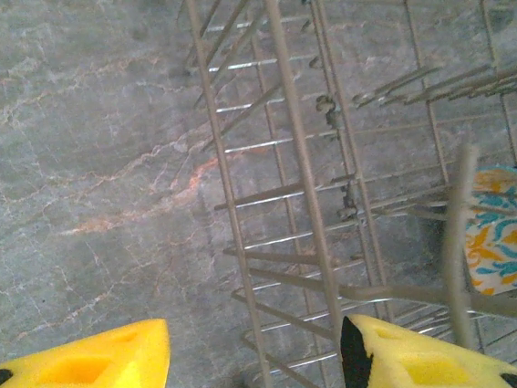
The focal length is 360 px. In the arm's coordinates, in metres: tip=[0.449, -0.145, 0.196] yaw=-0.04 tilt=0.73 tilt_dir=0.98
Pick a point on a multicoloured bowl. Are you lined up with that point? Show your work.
Multicoloured bowl: pixel (506, 232)
Going straight down, the gripper lands at: (151, 287)
Offset right in the picture: about 0.307 m
Offset up in the picture: about 0.040 m
Picture right, in the arm's axes = (cos(yaw), sin(yaw)) = (cos(-0.04), sin(-0.04)) = (0.999, -0.040)
Picture up, in the arm's axes = (-sin(yaw), cos(yaw)) = (0.040, 0.999)
Move = offset right * picture right + offset up * picture up = 0.307 * (0.999, -0.040) + 0.040 * (0.040, 0.999) = (0.308, 0.028) m
Target = tip + move = (0.449, -0.145) + (0.308, 0.028) = (0.757, -0.117) m
Distance to move = sqrt(0.308^2 + 0.028^2) = 0.309 m
Lined up (within 0.02 m)? 0.309 >= 0.02, so no
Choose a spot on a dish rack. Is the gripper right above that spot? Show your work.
Dish rack: pixel (257, 55)
Going straight down, the gripper lands at: (151, 287)
Offset right in the picture: about 0.082 m
Offset up in the picture: about 0.193 m
Picture right, in the arm's axes = (cos(yaw), sin(yaw)) = (cos(-0.04), sin(-0.04)) = (0.999, -0.040)
Picture up, in the arm's axes = (-sin(yaw), cos(yaw)) = (0.040, 0.999)
Move = offset right * picture right + offset up * picture up = 0.082 * (0.999, -0.040) + 0.193 * (0.040, 0.999) = (0.090, 0.190) m
Target = tip + move = (0.449, -0.145) + (0.090, 0.190) = (0.539, 0.045) m
Distance to move = sqrt(0.090^2 + 0.190^2) = 0.210 m
Lined up (within 0.02 m)? 0.210 >= 0.02, so no
